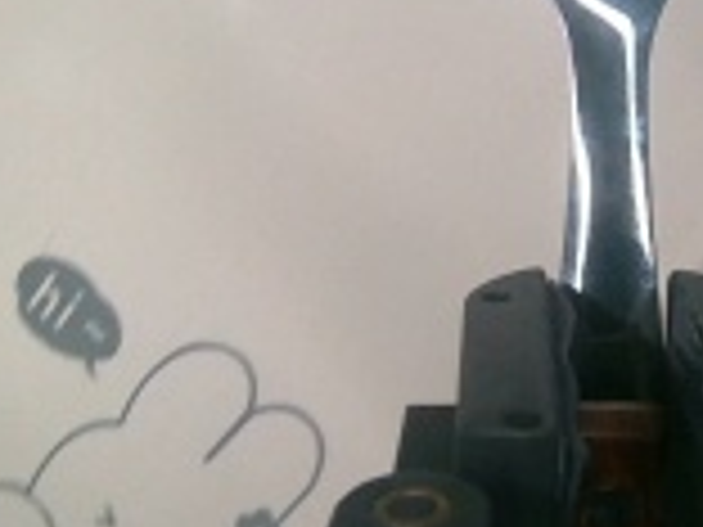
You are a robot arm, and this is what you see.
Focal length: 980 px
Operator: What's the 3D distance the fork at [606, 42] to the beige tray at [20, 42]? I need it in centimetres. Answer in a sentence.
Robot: The segment joining the fork at [606, 42] and the beige tray at [20, 42] has a length of 21.1 cm.
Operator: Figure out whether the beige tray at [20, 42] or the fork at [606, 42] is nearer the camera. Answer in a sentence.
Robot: Looking at the fork at [606, 42] and the beige tray at [20, 42], the camera sits closer to the fork.
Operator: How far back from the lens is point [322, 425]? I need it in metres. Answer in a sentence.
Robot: From the lens, point [322, 425] is about 0.232 m away.
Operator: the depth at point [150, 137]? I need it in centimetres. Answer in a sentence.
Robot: In this image, the depth of point [150, 137] is roughly 25.6 cm.
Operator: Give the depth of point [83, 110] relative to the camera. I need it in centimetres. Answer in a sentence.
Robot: From the viewpoint of this photo, point [83, 110] is 26.1 cm away.
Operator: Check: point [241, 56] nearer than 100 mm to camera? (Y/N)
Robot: N
